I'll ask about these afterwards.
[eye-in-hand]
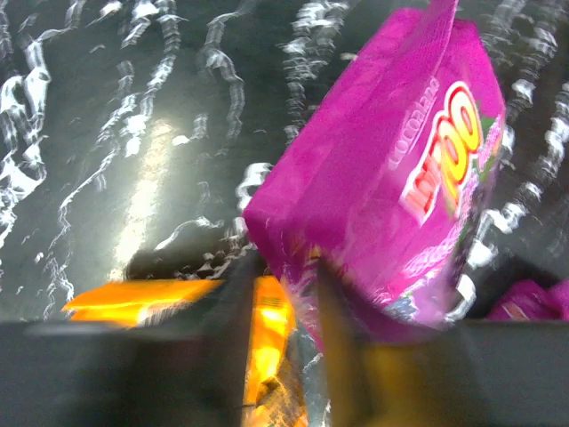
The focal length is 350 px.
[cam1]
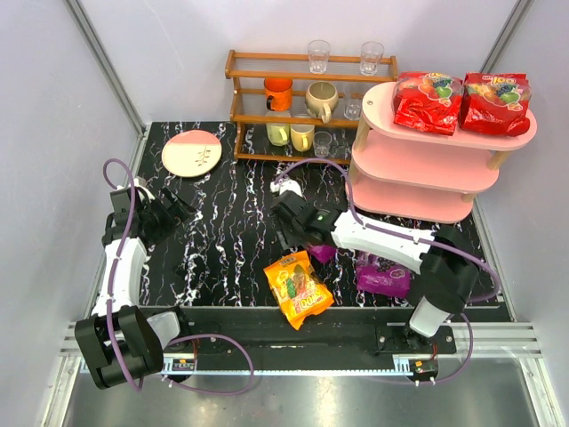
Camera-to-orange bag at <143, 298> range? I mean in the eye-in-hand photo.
Roughly 202 millimetres from the viewpoint.

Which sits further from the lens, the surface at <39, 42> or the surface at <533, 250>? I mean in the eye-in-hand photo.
The surface at <533, 250> is further.

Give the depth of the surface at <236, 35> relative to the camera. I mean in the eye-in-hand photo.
224 millimetres.

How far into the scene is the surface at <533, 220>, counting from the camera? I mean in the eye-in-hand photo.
Somewhere near 258 millimetres.

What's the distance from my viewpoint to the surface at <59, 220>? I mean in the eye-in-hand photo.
The camera is 242 millimetres from the surface at <59, 220>.

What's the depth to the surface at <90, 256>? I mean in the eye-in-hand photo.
249 millimetres.

